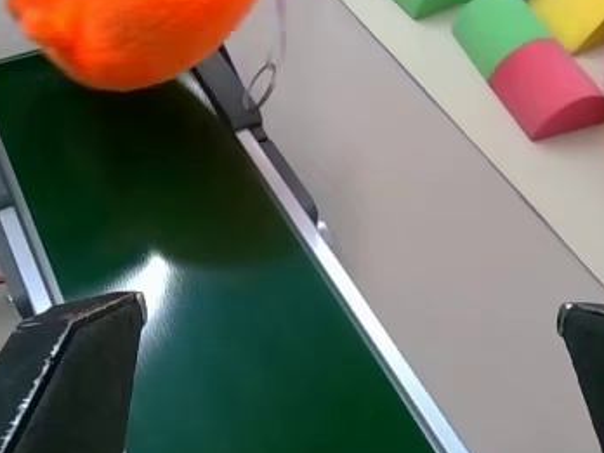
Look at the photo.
From the camera's point of view, which is nearer: the point at (370, 268) or the point at (269, 205)?
Answer: The point at (269, 205)
From the camera's point of view, which is nearer: the point at (164, 181) or the point at (301, 85)?
Answer: The point at (164, 181)
Quick one: depth of the point at (235, 14)?
Answer: 215 mm
